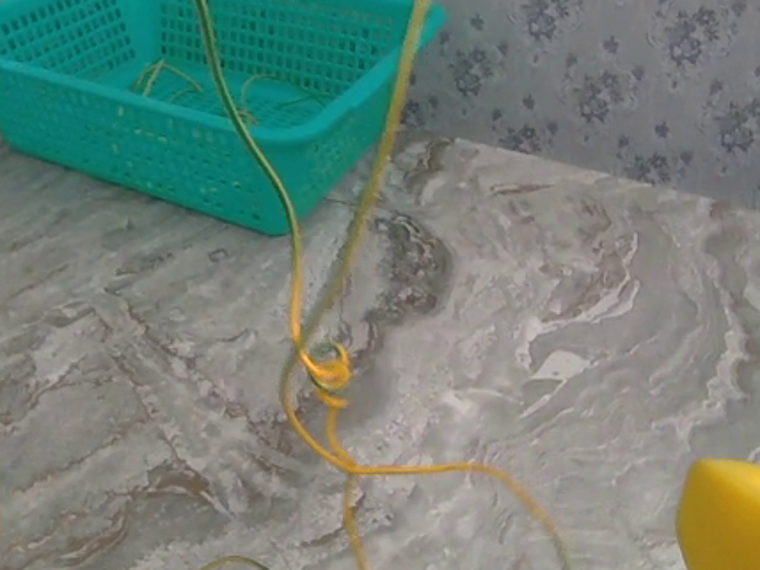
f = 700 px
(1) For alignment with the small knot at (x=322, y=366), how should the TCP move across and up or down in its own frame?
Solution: 5 mm left and 167 mm down.
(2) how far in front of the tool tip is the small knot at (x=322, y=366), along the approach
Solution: 261 mm.
